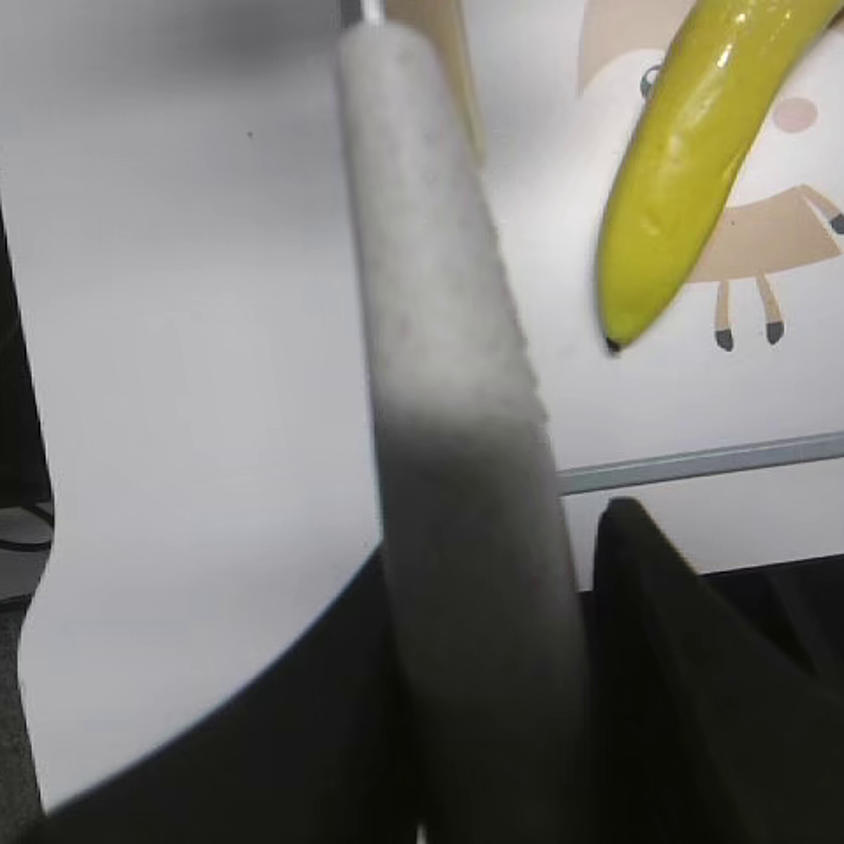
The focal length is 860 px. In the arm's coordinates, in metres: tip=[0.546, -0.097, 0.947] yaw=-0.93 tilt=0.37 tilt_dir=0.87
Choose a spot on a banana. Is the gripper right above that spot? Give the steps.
Banana: pixel (735, 48)
Where the gripper would land: (522, 571)
Error right in the picture: about 0.051 m
Error up in the picture: about 0.113 m
Picture right, in the arm's axes = (cos(yaw), sin(yaw)) = (cos(-0.93), sin(-0.93)) = (0.598, -0.802)
Picture up, in the arm's axes = (-sin(yaw), cos(yaw)) = (0.802, 0.598)
Move = error right * picture right + error up * picture up = 0.051 * (0.598, -0.802) + 0.113 * (0.802, 0.598) = (0.121, 0.027) m
New position = tip + move = (0.546, -0.097) + (0.121, 0.027) = (0.667, -0.070) m
Distance to move = sqrt(0.121^2 + 0.027^2) = 0.124 m
Lined up (within 0.02 m)? 0.124 >= 0.02, so no
